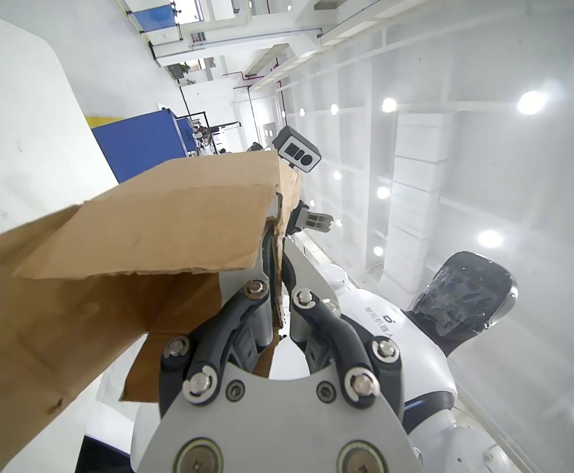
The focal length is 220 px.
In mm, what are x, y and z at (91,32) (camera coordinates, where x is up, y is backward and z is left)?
(2477, -2213, 2219)

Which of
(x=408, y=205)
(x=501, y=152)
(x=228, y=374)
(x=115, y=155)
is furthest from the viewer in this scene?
(x=408, y=205)

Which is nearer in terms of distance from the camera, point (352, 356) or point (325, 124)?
point (352, 356)

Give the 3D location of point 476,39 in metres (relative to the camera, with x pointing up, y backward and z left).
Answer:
(2.774, -2.527, -2.690)

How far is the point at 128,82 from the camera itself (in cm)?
312.0

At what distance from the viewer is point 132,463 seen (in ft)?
1.074

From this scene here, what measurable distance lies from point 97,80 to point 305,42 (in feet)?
14.324

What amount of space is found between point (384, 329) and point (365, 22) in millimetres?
5225

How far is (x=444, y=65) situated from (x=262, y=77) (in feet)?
17.789

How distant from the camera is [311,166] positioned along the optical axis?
0.322 metres

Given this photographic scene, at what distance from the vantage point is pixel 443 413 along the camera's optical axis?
354 millimetres

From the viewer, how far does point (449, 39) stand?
9.250 ft

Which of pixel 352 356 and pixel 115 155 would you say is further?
pixel 115 155

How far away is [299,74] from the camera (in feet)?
20.062

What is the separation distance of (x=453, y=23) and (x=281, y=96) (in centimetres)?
526.2

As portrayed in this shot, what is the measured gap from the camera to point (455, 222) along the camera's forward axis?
3.792 metres

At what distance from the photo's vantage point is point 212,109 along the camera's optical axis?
6355mm

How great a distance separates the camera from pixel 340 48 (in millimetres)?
4577

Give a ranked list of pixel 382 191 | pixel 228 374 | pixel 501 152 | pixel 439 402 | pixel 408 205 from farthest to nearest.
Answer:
pixel 382 191
pixel 408 205
pixel 501 152
pixel 439 402
pixel 228 374

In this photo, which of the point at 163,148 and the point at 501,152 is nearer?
the point at 163,148

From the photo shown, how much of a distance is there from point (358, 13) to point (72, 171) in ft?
17.105

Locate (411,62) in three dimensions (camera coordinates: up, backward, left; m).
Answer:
(3.060, -3.421, -2.252)

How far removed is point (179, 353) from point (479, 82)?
448.7 cm
